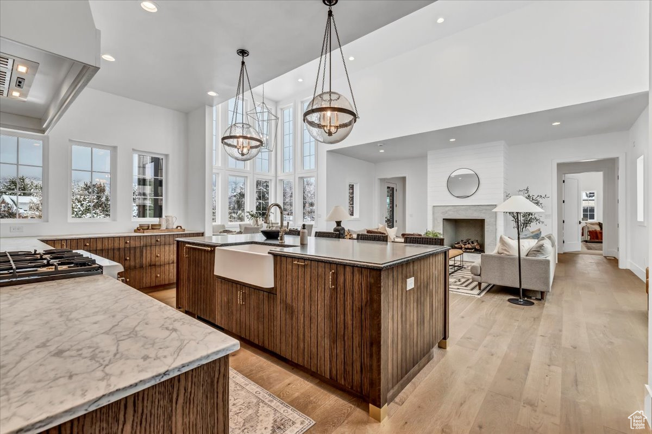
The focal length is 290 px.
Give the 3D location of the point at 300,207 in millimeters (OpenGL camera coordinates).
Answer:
(-777, 301, -9023)

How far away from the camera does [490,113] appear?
5.34 metres

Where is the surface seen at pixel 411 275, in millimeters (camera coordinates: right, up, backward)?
(581, -397, -2004)

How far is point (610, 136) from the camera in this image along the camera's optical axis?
19.8 feet

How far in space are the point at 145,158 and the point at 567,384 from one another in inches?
235

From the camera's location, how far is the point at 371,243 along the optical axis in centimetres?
289

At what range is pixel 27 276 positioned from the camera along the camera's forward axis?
47.5 inches

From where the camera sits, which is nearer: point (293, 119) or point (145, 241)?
point (145, 241)

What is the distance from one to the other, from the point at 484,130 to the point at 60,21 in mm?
6490

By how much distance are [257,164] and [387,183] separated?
4450mm

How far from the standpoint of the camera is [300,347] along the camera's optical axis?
6.89 ft

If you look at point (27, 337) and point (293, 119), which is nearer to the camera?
point (27, 337)

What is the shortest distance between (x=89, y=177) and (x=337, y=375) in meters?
4.74

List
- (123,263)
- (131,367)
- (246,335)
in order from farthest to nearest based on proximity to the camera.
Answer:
(123,263)
(246,335)
(131,367)

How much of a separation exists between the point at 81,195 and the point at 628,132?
979cm

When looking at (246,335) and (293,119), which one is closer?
(246,335)

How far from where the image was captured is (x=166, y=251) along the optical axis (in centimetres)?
455

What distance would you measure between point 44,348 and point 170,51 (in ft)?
11.7

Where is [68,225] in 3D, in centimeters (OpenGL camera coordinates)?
(-367, -12, -418)

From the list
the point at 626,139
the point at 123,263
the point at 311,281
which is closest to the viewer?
the point at 311,281

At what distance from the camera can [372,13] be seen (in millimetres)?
2580

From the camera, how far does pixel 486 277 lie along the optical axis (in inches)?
169

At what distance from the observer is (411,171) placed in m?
9.01
